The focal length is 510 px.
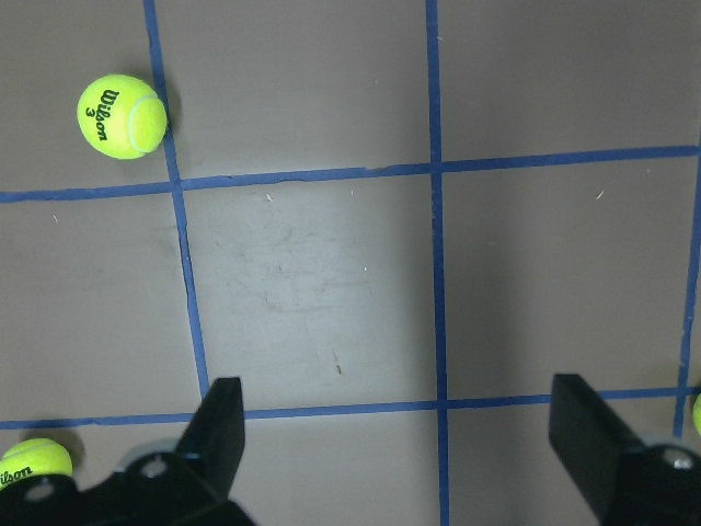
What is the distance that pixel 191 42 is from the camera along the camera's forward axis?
43.8 cm

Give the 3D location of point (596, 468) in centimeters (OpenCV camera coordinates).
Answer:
(5.4, 4.7, 11.6)

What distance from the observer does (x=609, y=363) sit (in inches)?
19.88

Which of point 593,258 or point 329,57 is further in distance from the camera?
point 593,258

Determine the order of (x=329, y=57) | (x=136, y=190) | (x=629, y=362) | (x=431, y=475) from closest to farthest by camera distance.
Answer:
(x=329, y=57) < (x=136, y=190) < (x=629, y=362) < (x=431, y=475)

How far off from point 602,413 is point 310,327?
397 mm

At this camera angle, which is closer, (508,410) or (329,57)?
(329,57)

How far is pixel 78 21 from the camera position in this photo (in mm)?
435

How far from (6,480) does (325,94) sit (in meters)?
0.457

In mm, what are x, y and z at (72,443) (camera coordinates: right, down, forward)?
(-300, 191, 535)

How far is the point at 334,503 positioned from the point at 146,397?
0.227m

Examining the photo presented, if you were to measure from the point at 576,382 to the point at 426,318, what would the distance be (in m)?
0.363

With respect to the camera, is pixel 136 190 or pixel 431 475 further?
pixel 431 475

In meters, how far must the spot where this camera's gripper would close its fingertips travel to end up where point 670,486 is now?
0.081

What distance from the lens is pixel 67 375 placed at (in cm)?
51.6

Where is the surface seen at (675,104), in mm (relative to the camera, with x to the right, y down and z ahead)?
(276, -137, 446)

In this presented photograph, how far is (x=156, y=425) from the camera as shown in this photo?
52.8 cm

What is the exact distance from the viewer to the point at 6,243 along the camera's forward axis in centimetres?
48.3

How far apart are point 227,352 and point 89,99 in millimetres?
255

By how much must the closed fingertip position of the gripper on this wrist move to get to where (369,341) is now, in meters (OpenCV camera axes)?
(-0.001, 0.040, 0.344)

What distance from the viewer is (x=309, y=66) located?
442 millimetres

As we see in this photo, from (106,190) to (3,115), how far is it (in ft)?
0.355

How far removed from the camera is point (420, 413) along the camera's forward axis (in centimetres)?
52.1

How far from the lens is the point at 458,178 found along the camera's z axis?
1.521 feet

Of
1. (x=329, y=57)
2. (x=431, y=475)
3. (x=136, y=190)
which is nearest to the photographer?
(x=329, y=57)

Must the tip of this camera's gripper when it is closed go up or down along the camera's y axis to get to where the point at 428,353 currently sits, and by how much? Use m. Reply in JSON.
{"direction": "down", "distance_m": 0.052}

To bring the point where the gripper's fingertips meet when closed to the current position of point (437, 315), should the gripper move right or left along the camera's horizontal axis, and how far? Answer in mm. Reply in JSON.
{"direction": "right", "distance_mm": 64}
